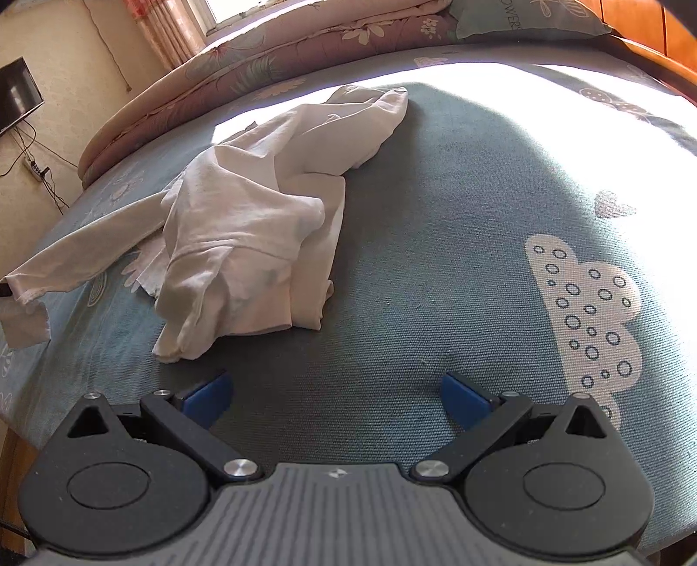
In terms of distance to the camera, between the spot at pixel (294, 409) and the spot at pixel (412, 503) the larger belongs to the spot at pixel (294, 409).
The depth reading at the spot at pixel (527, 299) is 15.8 centimetres.
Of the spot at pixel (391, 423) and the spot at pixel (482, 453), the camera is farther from the spot at pixel (391, 423).
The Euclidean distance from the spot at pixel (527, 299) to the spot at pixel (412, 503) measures 15.0 centimetres.
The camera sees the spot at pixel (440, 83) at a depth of 40.2 centimetres.
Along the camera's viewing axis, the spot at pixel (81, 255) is 31.9 centimetres out.
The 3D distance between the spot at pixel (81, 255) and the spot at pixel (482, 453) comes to 45.1 centimetres.
